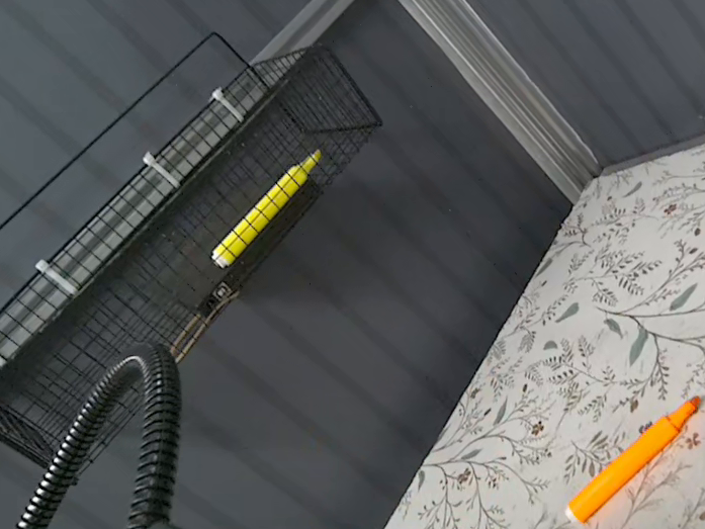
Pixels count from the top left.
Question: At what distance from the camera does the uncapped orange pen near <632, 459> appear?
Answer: 45.1cm

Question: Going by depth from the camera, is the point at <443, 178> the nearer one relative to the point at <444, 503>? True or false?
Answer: false

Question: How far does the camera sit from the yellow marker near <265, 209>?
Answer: 58.2cm

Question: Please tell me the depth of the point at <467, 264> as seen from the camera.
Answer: 82.4cm

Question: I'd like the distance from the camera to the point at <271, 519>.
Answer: 71.9cm

